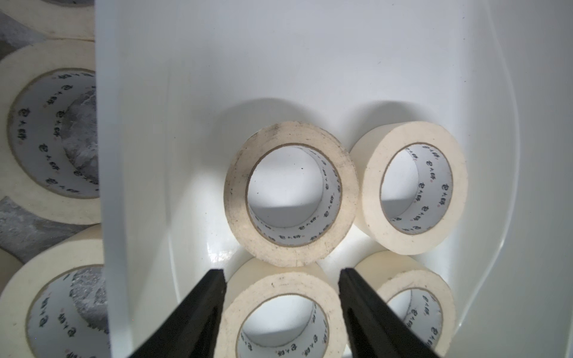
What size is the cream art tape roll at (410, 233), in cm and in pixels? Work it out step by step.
Physical span ≈ 11.5 cm
Opposite edges: (406, 122), (414, 254)
Span in pixels = √((414 - 406)² + (254 - 122)²) = 132 px
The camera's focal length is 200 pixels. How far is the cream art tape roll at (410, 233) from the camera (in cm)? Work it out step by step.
Depth = focal length · physical span / span in pixels = 200 · 11.5 / 132 = 17.4 cm
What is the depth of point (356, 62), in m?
0.198
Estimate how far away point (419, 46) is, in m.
0.209
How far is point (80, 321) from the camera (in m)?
0.169
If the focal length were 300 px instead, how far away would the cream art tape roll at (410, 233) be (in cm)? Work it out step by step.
Depth = focal length · physical span / span in pixels = 300 · 11.5 / 132 = 26.1 cm
